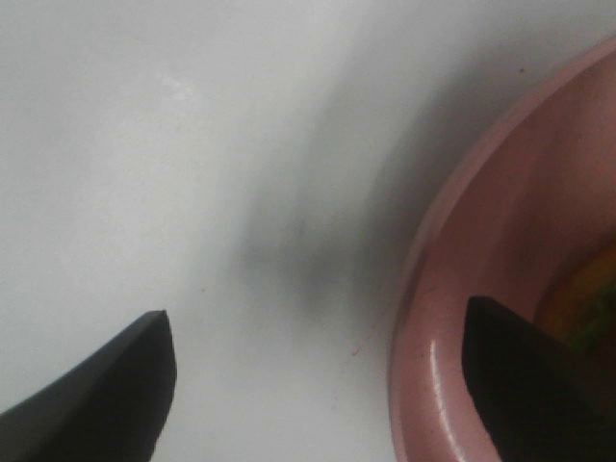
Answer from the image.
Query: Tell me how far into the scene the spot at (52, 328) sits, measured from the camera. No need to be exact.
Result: 17 centimetres.
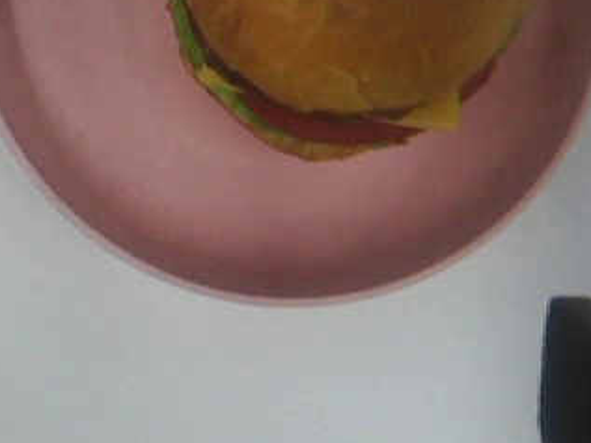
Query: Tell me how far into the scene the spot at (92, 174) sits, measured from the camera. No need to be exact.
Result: 31 centimetres.
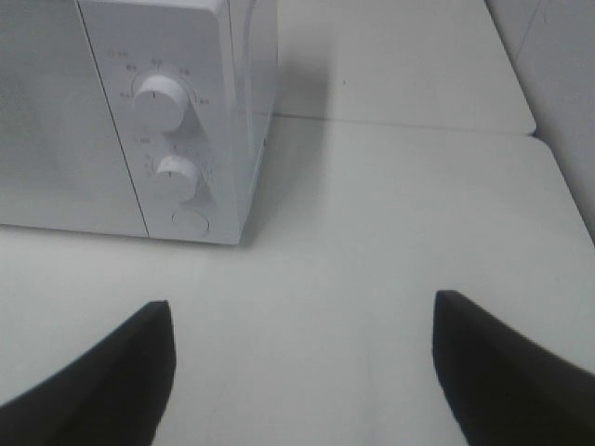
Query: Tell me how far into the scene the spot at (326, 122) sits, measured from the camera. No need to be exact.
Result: 64 centimetres.
